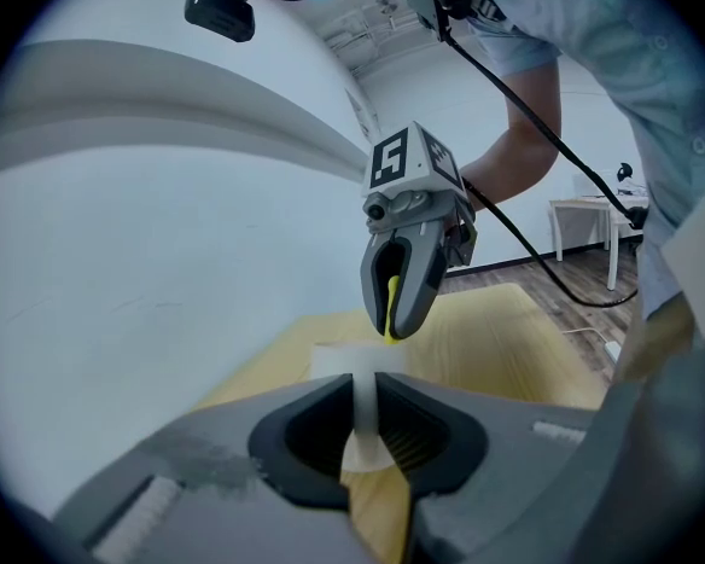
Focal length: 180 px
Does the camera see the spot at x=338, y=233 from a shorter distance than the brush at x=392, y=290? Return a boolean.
false
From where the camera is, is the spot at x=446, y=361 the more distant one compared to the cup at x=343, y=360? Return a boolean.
true
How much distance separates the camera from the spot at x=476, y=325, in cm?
The z-distance from the camera to the spot at x=476, y=325 is 25.6 centimetres.
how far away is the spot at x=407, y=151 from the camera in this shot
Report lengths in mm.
From where the picture was taken, the spot at x=407, y=151 is about 138 millimetres away.
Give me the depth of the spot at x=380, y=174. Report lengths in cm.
The distance between the lens and the spot at x=380, y=174 is 16.6 centimetres.
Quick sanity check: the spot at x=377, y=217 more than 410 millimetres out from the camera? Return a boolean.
false
